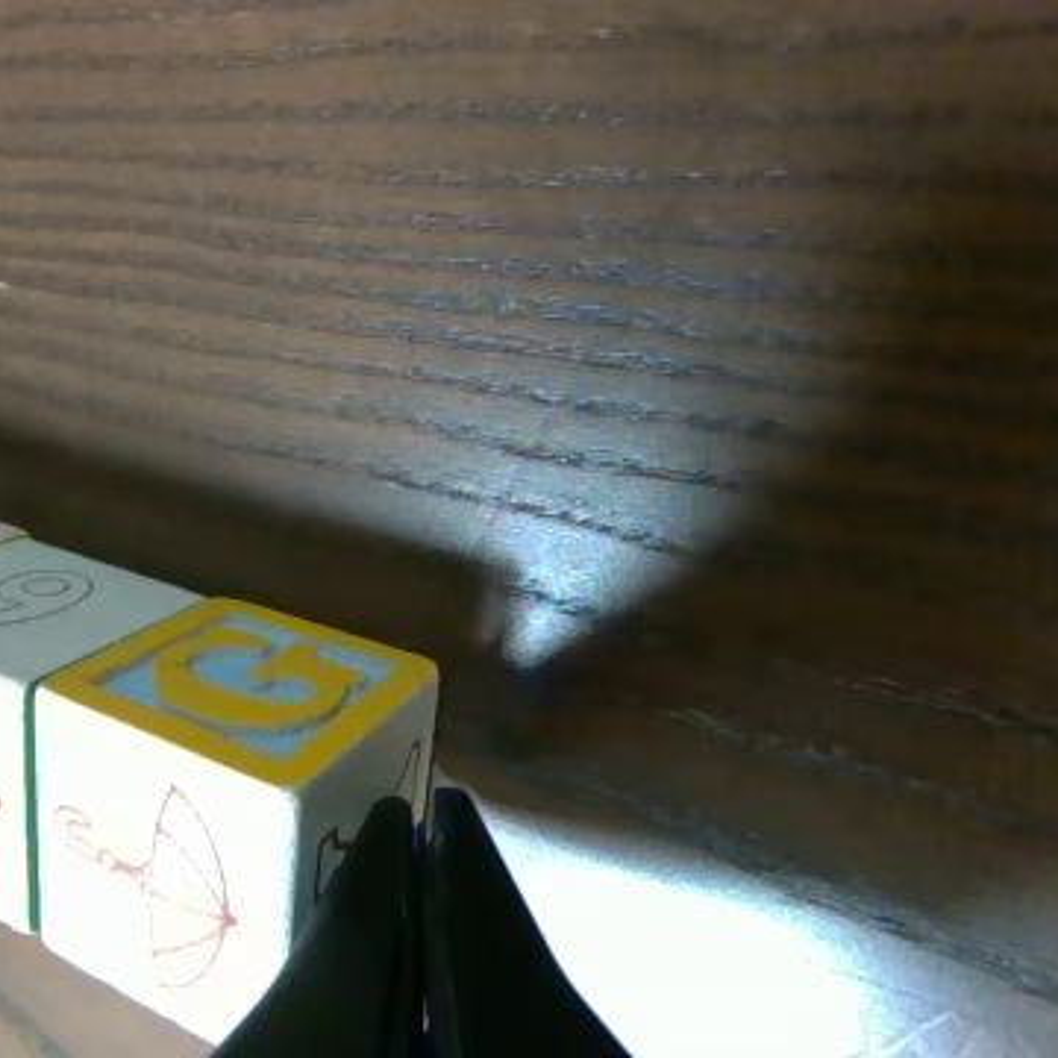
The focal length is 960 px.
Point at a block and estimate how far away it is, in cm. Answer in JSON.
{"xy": [230, 730], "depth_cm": 8.3}
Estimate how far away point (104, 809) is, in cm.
8.5
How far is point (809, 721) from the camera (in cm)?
8.6
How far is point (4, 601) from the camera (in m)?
0.10
